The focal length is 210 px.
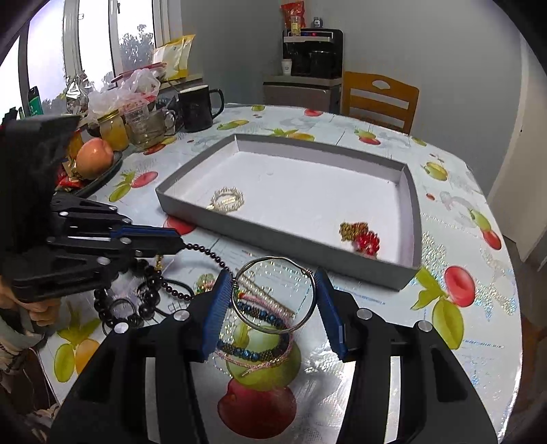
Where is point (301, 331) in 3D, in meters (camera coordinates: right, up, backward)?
(0.024, -0.083, -0.147)

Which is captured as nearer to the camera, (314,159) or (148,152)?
(314,159)

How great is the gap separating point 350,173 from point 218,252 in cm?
22.3

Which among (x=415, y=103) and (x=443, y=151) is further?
(x=415, y=103)

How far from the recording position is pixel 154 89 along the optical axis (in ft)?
1.687

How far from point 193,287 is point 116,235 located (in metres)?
0.084

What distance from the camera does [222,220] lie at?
0.200m

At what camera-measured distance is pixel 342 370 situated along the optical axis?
0.120 meters

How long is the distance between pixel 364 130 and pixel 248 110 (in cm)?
36.4

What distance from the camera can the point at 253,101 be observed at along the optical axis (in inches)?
58.83

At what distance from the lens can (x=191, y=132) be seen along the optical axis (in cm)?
49.3

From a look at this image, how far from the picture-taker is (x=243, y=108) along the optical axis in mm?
629

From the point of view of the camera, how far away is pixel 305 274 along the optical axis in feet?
0.599

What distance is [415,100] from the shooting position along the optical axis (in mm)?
745

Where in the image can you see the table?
[461, 345]

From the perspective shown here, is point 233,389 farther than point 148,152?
No

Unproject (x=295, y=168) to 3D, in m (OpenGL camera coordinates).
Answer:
(0.038, 0.085, -0.312)

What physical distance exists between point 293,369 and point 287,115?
0.582 meters
